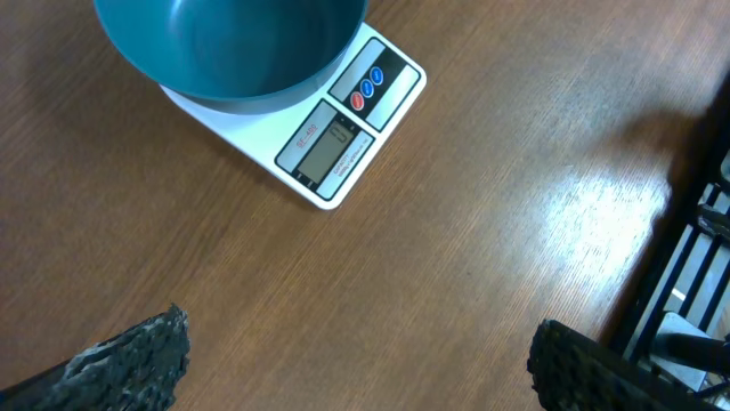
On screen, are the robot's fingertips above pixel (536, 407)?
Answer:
Yes
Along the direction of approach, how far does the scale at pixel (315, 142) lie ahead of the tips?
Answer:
22.2cm
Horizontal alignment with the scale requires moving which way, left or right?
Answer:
Left
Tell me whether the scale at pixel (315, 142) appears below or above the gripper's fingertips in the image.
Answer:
Above
